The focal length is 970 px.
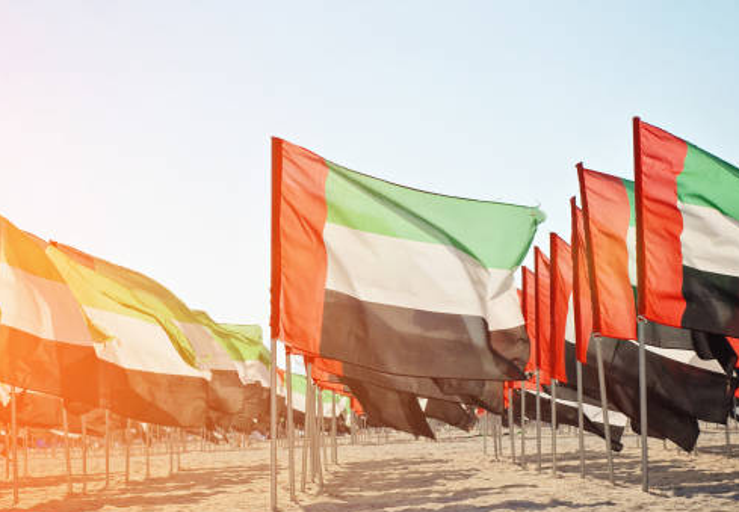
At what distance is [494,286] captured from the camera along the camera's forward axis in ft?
44.9

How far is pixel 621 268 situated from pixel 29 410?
16841mm

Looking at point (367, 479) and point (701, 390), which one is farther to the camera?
point (367, 479)

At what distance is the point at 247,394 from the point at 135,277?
623 inches

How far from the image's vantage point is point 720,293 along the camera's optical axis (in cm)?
1355

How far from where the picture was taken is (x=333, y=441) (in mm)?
27909

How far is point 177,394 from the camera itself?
17884mm

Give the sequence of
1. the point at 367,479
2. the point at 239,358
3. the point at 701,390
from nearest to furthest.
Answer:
the point at 701,390, the point at 367,479, the point at 239,358

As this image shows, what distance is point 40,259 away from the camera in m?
15.3

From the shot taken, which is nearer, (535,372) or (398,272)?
(398,272)

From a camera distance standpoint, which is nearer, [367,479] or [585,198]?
[585,198]

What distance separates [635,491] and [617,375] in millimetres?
3111

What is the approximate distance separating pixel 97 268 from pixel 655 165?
11.2 metres

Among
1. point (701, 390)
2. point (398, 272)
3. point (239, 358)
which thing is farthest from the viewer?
point (239, 358)

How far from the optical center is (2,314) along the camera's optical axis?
1439 cm

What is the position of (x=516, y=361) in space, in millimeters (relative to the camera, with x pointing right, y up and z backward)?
(2024, -1461, -13366)

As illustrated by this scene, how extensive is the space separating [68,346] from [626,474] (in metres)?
10.7

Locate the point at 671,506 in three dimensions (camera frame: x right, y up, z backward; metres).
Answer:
(3.70, -3.07, -11.82)

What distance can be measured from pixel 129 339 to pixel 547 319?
8.90 m

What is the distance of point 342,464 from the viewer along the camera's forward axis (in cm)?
2962

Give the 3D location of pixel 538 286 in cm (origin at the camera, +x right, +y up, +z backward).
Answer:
(362, -65, -2070)

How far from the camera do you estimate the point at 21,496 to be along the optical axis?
19.5m

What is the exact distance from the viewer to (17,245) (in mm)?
15156
